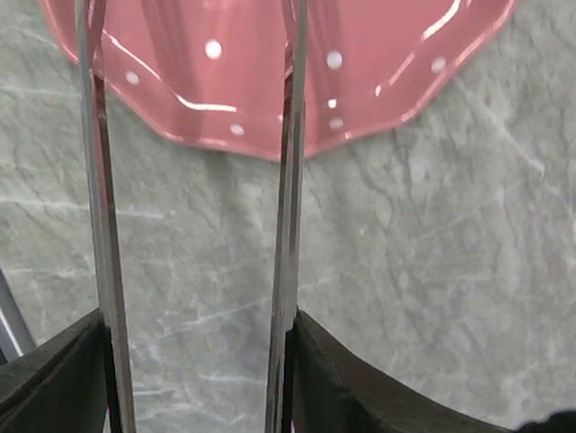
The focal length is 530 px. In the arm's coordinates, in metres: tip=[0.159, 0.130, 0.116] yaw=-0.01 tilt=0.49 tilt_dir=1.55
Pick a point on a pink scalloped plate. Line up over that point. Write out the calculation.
Pink scalloped plate: pixel (402, 6)
Where the gripper would land: (206, 206)
Gap right in the picture: about 0.079 m
Gap up in the picture: about 0.087 m
Picture right, in the arm's axes = (cos(yaw), sin(yaw)) = (cos(-0.01), sin(-0.01)) = (1.000, -0.010)
Picture up, in the arm's axes = (-sin(yaw), cos(yaw)) = (0.010, 1.000)
Move = gap right * picture right + gap up * picture up = 0.079 * (1.000, -0.010) + 0.087 * (0.010, 1.000) = (0.080, 0.086) m
Target = tip + move = (0.159, 0.130) + (0.080, 0.086) = (0.239, 0.216) m
Distance to move = sqrt(0.080^2 + 0.086^2) = 0.117 m
Lined up to begin with (within 0.02 m)? 0.117 >= 0.02, so no
